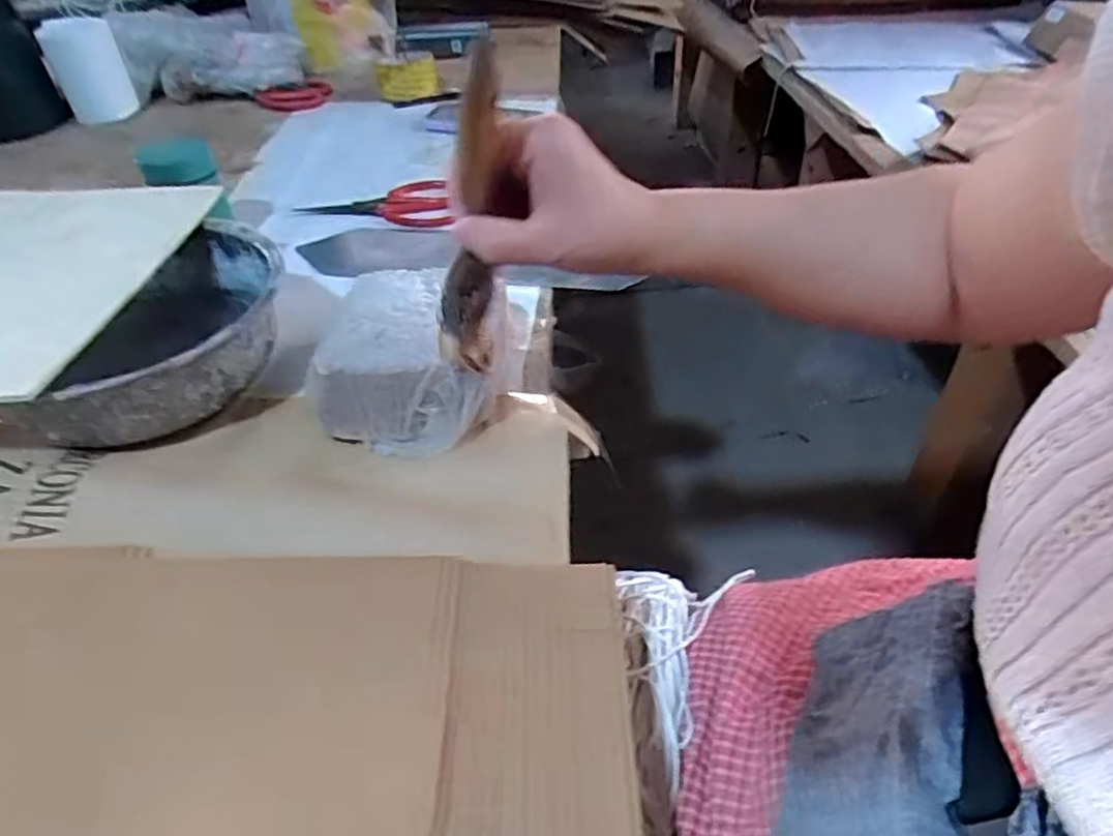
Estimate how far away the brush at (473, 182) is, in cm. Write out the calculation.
Opposite edges: (482, 34), (462, 367)
Physical size across the line of sight ≈ 16.9 cm
Size in the image = sqrt((482 - 462)^2 + (367 - 34)^2) = 334 px
Focal length ≈ 700 px
Depth = focal length * physical size / size in the image = 700 * 16.9 / 334 = 35.4 cm
